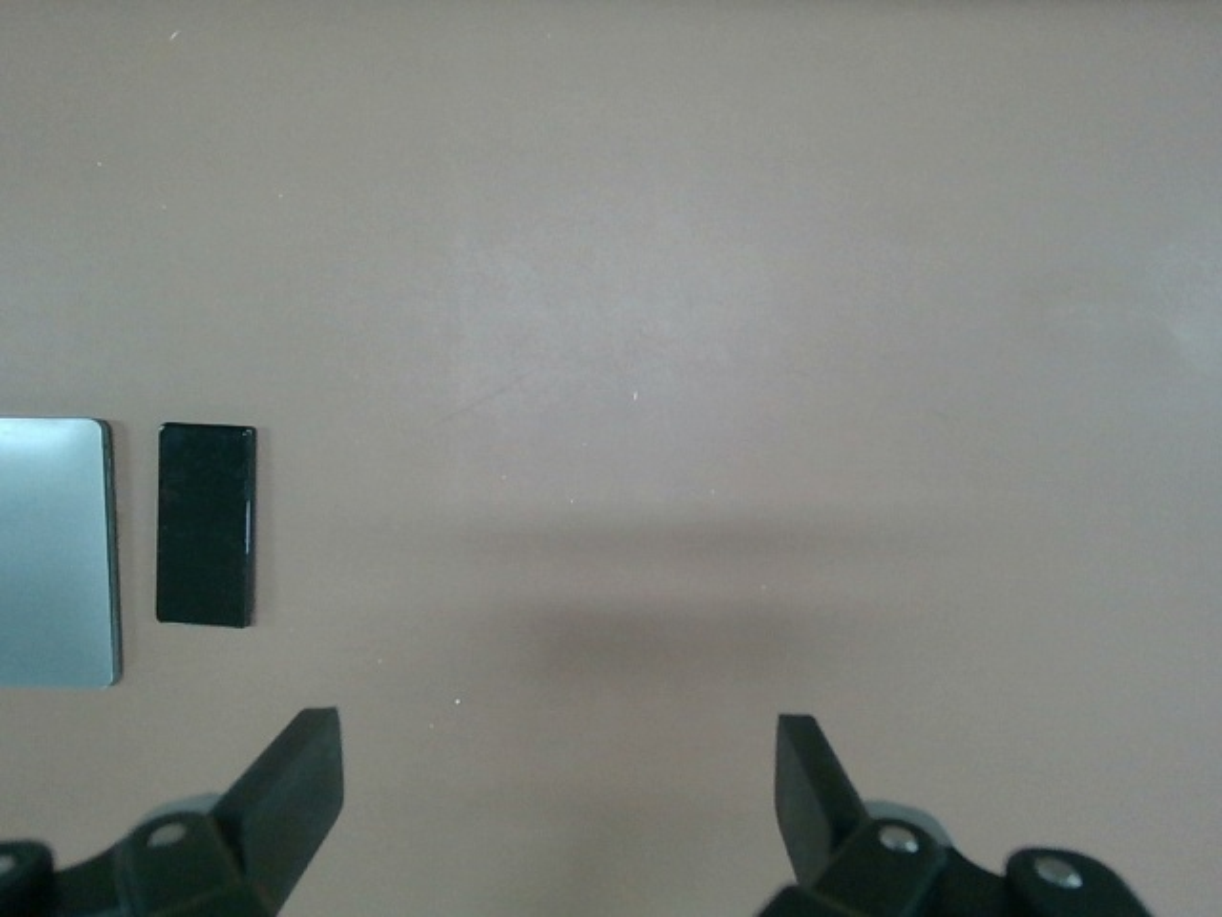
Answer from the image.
| physical length of the black phone | 16 centimeters. |
| gripper opening for the black phone | 7 centimeters. |
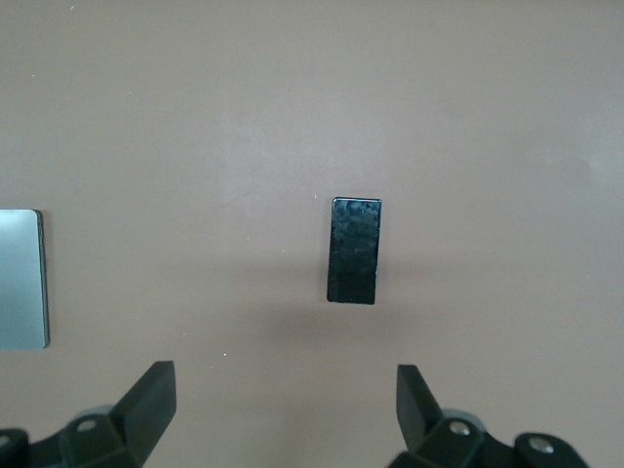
| physical length of the phone at (356, 216) | 16 centimeters. |
| gripper opening for the phone at (356, 216) | 7 centimeters. |
